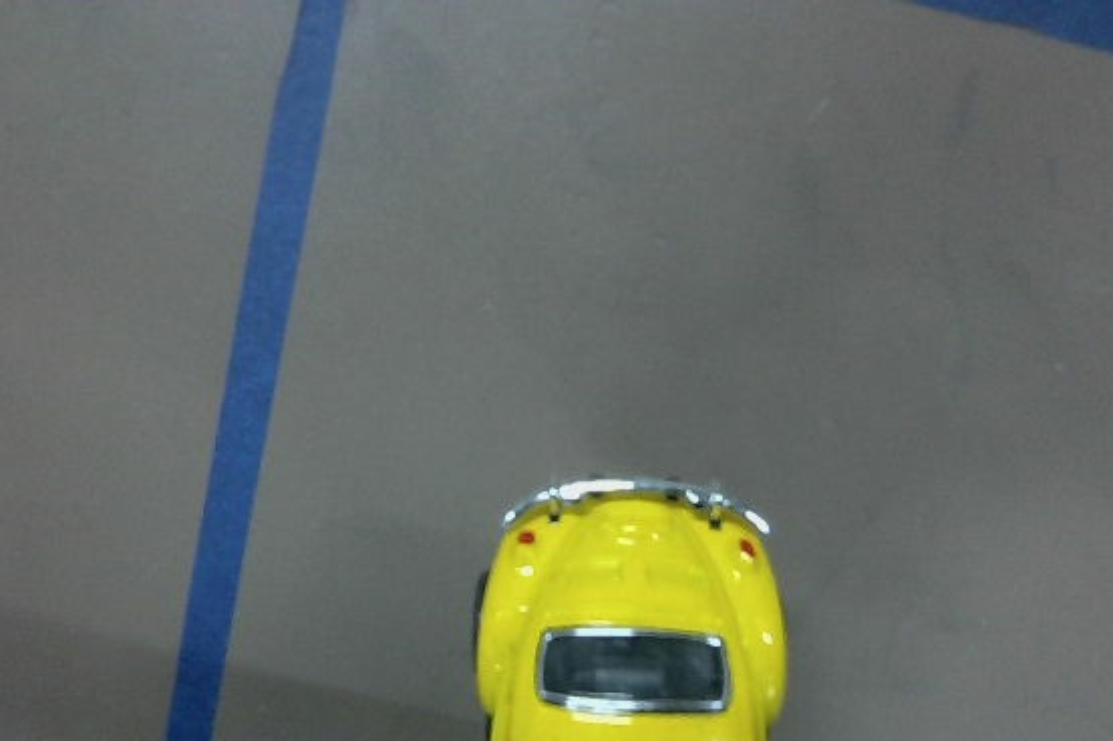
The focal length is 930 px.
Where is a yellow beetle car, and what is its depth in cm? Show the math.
Location: (630, 623)
Edges: (492, 722), (771, 722)
Apparent span = 771 − 492 = 279 px
Actual span ≈ 4.3 cm
Distance from the camera = focal length × actual span / apparent span = 930 × 4.3 / 279 = 14.3 cm
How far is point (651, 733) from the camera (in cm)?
13.7
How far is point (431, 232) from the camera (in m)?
0.183
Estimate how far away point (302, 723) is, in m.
0.202
